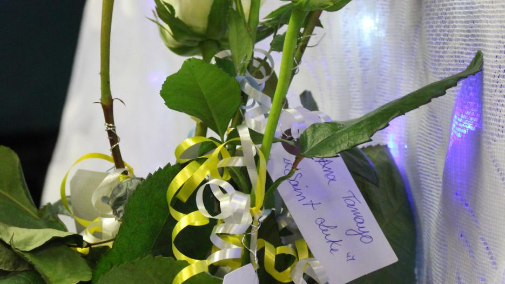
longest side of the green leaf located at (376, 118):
88 mm.
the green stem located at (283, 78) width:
5 mm.
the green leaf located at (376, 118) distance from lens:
331 mm.
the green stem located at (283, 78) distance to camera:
332 mm.
